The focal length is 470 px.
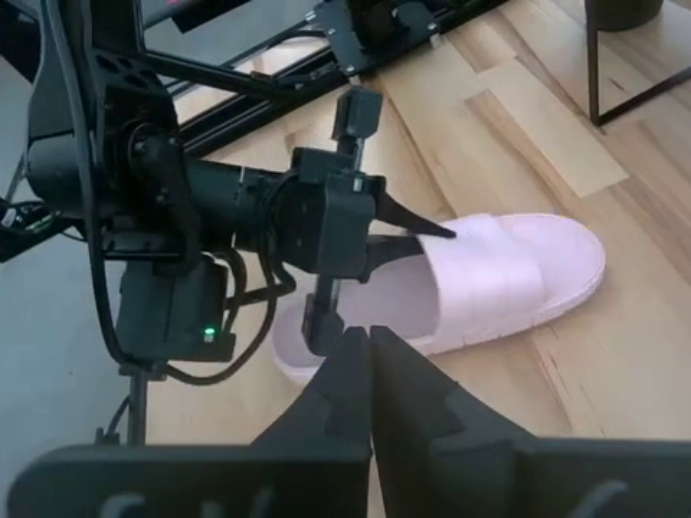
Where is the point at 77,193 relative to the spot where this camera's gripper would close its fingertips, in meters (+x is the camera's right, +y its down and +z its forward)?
(-0.140, -0.052, 0.118)

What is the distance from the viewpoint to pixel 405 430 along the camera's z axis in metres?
0.07

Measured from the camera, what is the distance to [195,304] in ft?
0.90

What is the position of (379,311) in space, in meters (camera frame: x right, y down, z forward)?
(0.027, 0.043, 0.385)

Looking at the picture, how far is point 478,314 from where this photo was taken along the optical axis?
327mm

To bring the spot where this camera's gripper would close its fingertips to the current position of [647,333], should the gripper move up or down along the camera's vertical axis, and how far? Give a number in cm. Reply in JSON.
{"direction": "down", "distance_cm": 3.0}

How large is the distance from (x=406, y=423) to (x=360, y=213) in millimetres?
194

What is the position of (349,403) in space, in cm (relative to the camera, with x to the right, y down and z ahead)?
(0.0, 2.1, 6.9)

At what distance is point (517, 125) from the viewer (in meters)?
0.46

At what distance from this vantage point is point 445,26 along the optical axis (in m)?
0.58

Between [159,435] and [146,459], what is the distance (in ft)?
1.43

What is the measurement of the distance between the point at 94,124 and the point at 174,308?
0.357 ft

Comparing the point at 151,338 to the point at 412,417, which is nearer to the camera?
the point at 412,417

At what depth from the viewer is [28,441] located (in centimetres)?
165.6

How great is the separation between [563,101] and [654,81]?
7.4 cm

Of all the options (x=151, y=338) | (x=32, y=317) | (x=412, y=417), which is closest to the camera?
(x=412, y=417)

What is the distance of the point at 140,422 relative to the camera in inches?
16.83

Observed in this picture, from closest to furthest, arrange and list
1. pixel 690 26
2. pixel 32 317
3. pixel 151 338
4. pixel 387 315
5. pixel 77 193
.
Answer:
pixel 77 193
pixel 151 338
pixel 387 315
pixel 690 26
pixel 32 317

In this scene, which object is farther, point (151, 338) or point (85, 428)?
point (85, 428)

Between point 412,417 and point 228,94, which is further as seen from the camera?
point 228,94

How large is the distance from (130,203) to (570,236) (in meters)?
0.30

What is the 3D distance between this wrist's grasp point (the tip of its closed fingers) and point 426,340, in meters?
0.24

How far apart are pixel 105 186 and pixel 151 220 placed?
0.099 feet

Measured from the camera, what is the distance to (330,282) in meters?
0.30

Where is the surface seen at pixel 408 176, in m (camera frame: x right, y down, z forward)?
(0.063, -0.084, 0.477)

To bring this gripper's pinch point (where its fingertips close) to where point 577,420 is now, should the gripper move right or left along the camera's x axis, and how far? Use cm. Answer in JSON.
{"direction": "right", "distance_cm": 14.3}

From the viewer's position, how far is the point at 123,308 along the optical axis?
266 mm
